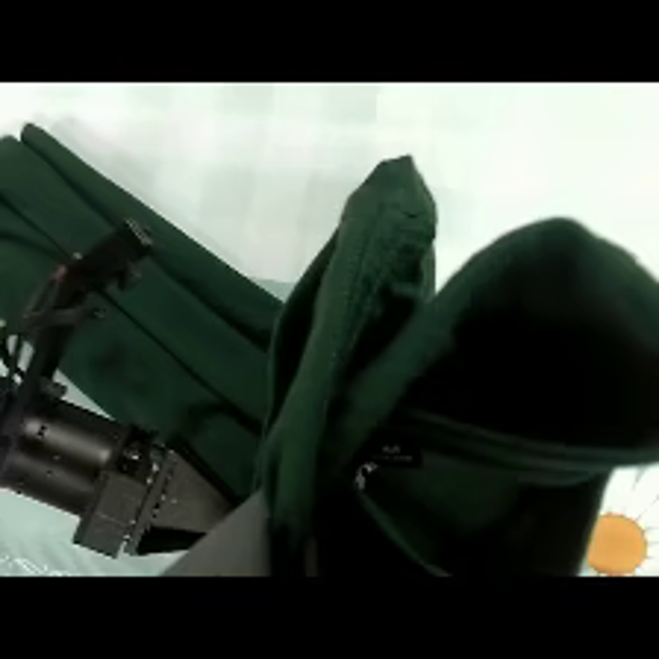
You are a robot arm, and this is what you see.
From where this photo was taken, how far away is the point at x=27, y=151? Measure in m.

0.515

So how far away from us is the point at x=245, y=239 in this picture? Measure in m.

0.490

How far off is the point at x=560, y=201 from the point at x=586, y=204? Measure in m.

0.016

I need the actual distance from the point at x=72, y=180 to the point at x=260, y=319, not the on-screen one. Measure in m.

0.181

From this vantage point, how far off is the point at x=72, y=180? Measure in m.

0.504

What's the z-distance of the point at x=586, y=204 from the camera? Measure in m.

0.429

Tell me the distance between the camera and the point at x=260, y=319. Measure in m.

0.468

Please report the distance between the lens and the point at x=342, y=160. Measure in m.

0.473

